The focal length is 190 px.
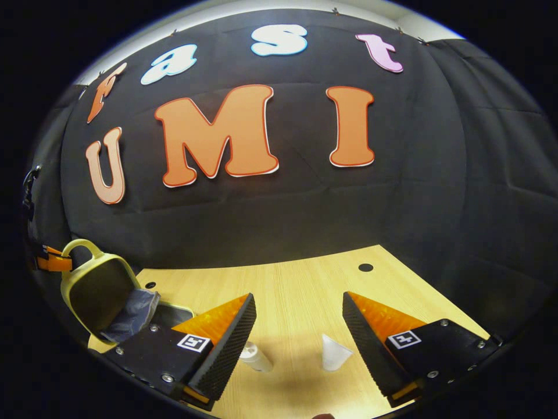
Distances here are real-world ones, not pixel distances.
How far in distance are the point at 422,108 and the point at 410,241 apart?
63.6 centimetres

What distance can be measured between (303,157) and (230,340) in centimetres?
51.3

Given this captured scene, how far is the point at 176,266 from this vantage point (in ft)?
2.075

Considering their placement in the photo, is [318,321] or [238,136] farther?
[238,136]

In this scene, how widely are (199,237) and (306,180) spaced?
1.350ft

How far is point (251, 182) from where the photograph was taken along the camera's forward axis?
1.742 feet

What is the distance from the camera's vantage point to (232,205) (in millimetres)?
555

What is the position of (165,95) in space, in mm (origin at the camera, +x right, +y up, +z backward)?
(-360, 398, -388)

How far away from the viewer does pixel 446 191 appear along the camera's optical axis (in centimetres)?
49.8

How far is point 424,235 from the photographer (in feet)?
1.969

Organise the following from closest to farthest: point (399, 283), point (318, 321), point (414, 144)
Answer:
point (318, 321) < point (399, 283) < point (414, 144)

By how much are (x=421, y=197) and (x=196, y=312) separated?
0.920 meters

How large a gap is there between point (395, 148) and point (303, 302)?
0.638 metres

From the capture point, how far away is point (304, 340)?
0.329 metres

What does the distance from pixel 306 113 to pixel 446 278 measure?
0.962 metres

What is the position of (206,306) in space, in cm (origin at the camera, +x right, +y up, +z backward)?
(-22.9, -33.2, -46.8)

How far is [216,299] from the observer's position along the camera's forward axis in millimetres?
502

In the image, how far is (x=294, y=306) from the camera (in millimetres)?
449

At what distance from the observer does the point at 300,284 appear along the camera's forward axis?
542 millimetres

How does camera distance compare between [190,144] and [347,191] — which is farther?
[347,191]

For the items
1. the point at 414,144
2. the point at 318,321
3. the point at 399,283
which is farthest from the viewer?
the point at 414,144

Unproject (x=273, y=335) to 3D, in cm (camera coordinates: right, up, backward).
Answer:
(-2.0, -34.0, -35.3)

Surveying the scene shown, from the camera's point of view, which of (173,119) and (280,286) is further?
(280,286)
